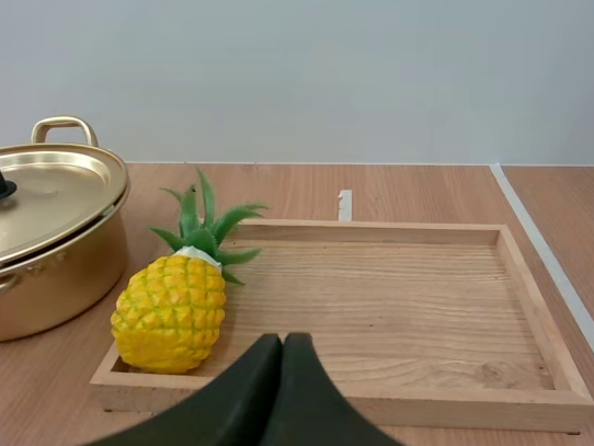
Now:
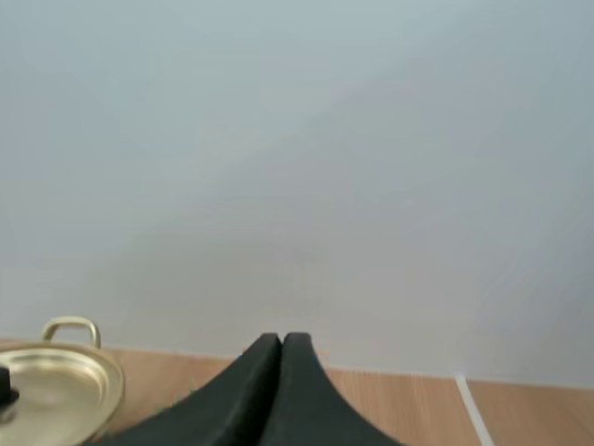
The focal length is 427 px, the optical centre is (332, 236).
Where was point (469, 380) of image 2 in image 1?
[504, 167]
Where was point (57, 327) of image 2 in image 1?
[48, 128]
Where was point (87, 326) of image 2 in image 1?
[79, 125]
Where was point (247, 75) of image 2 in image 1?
out of view
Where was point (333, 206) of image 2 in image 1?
out of view
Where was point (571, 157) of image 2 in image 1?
out of view
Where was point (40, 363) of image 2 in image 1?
[34, 164]
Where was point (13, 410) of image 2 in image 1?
[14, 198]
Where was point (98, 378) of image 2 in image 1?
[98, 170]
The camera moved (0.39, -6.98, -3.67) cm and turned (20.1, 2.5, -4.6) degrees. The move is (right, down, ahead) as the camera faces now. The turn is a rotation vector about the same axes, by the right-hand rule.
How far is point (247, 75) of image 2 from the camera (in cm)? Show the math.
Match in image 1: out of view, so can't triangulate
Estimated depth: about 40.8 cm
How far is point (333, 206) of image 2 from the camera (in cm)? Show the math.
Match in image 1: out of view, so can't triangulate
Estimated depth: about 45.1 cm
